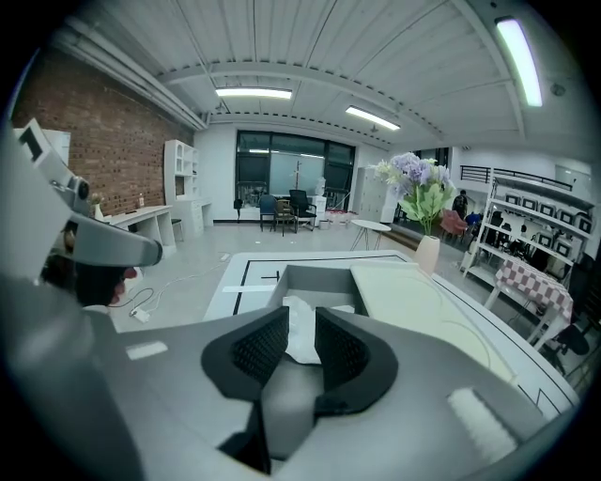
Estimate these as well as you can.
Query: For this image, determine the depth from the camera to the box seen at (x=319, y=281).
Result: About 0.26 m.
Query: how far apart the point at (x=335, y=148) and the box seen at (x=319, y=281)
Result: My estimate is 4.26 m.
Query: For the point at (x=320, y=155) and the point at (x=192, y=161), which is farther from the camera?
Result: I think the point at (x=320, y=155).
